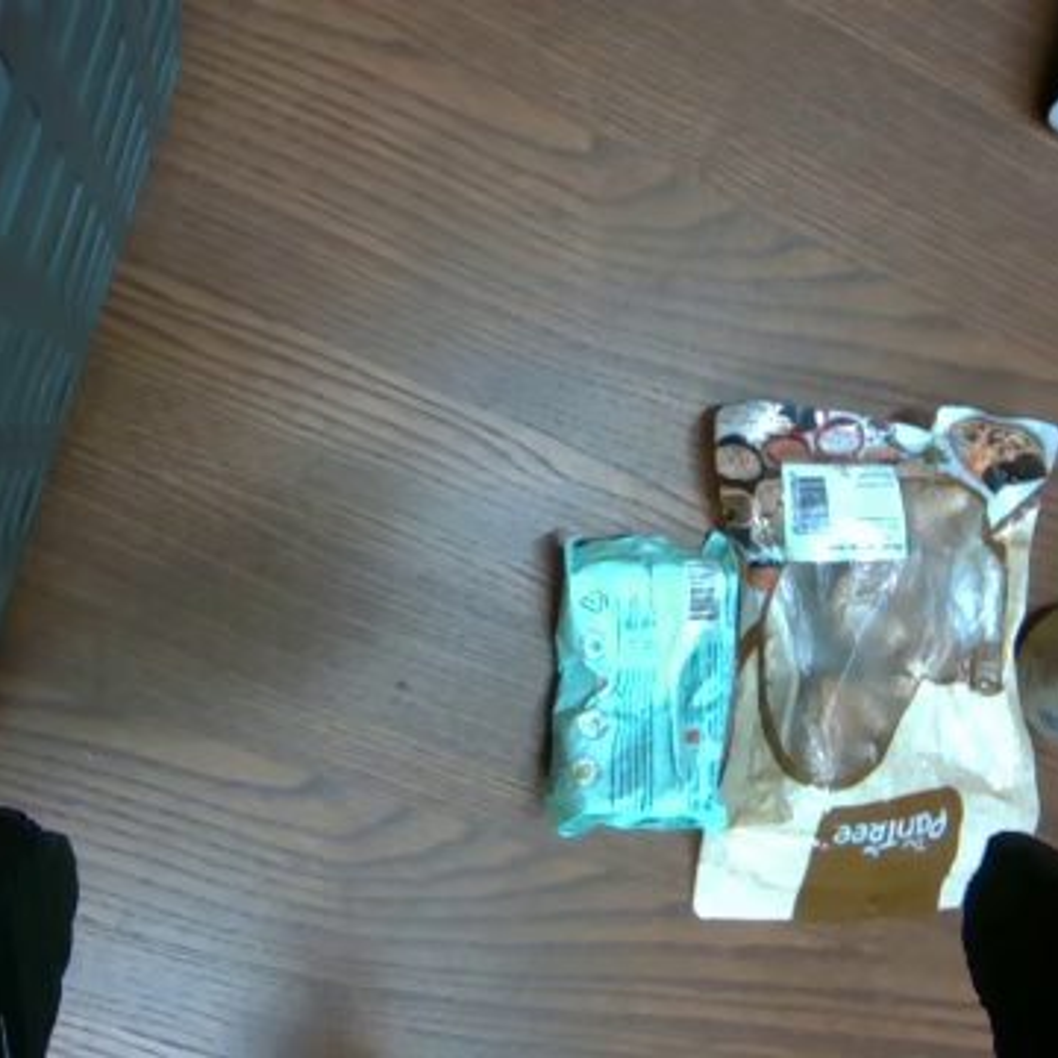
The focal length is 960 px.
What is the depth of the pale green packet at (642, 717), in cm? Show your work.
Physical span ≈ 11.4 cm
Opposite edges: (638, 827), (650, 539)
Span in pixels = √((650 - 638)² + (827 - 539)²) = 288 px
Distance from the camera = focal length × physical span / span in pixels = 960 × 11.4 / 288 = 38.0 cm
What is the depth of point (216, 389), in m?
0.367
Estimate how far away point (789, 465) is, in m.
0.385
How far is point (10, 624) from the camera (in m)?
0.358
